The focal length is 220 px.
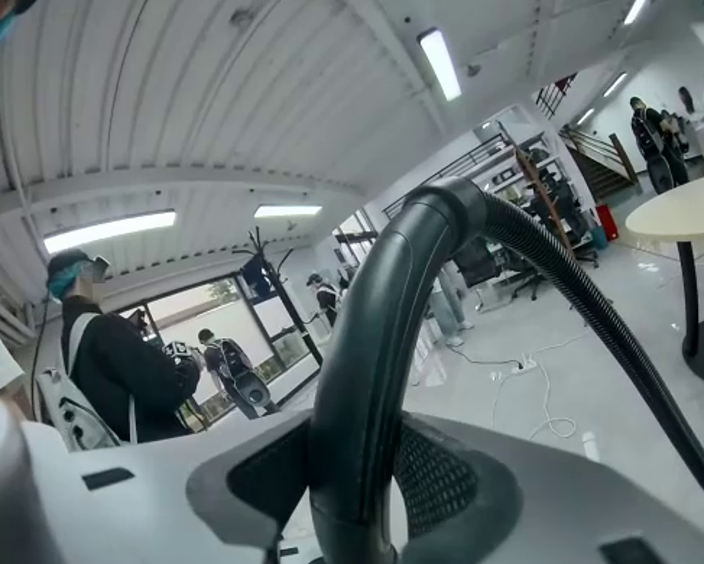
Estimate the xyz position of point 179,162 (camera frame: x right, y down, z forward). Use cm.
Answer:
(-160.1, -116.1, 166.2)

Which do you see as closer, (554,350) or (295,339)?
(554,350)

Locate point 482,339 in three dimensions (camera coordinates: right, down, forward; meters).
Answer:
(1.381, 0.582, 2.072)

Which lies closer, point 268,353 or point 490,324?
point 490,324

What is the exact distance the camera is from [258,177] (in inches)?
94.60

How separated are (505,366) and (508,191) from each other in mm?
2588

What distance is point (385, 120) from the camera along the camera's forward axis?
2.594 meters

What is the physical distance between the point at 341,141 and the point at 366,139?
39.9 cm

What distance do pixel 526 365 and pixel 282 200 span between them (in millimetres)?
3574

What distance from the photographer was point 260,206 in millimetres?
2558

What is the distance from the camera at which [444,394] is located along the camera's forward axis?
63.20 inches

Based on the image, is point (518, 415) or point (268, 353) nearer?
point (518, 415)

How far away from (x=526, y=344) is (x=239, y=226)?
392.2cm

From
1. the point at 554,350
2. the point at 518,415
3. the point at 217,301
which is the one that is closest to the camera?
the point at 518,415

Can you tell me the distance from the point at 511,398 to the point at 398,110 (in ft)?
10.752

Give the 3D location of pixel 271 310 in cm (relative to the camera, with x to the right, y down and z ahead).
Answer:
(-164.4, 55.5, 428.7)

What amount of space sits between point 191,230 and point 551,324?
13.898 feet

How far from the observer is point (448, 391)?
160.8cm

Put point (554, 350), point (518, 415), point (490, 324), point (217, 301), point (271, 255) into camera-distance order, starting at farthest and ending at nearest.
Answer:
point (271, 255) → point (217, 301) → point (490, 324) → point (554, 350) → point (518, 415)

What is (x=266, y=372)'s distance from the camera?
148.44 inches

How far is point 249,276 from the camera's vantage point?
1.326 m

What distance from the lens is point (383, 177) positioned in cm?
417.0

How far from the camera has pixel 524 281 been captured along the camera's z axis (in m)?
2.708
